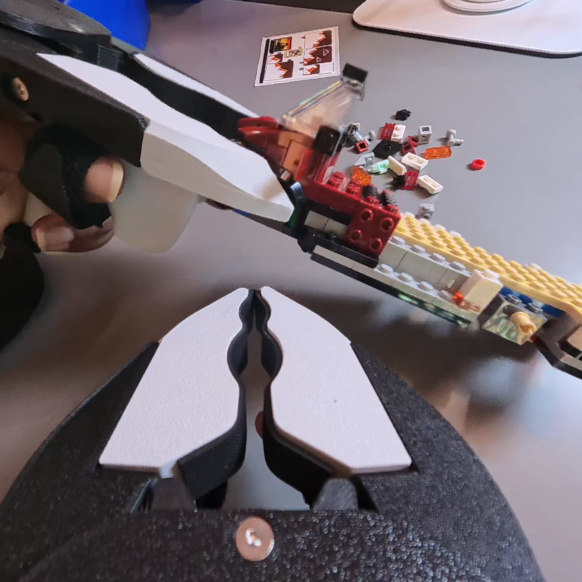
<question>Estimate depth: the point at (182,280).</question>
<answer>219 millimeters</answer>
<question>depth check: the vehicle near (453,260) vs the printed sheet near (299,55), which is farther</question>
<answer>the printed sheet</answer>
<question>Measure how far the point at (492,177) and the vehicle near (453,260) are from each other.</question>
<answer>144 millimeters</answer>
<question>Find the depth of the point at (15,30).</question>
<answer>102 millimeters</answer>
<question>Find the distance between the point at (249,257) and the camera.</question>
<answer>225 millimeters</answer>
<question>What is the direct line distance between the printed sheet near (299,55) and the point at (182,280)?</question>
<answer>288 millimeters</answer>
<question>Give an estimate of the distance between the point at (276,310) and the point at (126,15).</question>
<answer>433 millimeters</answer>
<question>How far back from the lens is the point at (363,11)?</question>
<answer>386 millimeters</answer>
